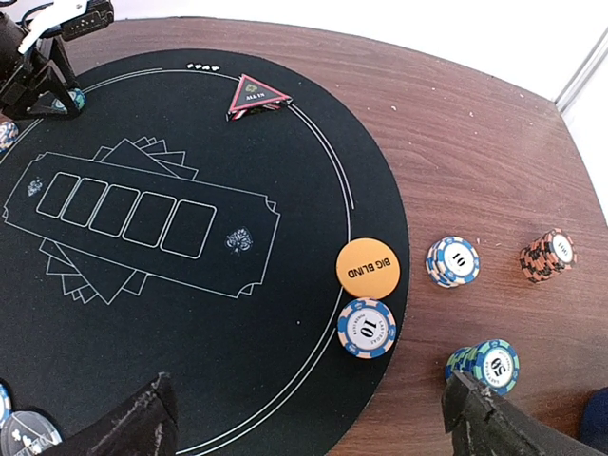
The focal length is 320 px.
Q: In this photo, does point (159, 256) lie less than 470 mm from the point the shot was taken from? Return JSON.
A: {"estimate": true}
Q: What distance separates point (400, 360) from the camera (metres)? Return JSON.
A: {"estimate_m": 0.209}
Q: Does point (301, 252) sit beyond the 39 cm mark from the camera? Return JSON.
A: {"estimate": false}
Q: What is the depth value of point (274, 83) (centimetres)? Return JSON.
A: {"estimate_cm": 33.0}
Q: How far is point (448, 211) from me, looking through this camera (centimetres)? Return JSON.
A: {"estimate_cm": 27.7}
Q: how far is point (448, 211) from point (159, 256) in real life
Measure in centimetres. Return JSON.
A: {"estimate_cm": 24.9}
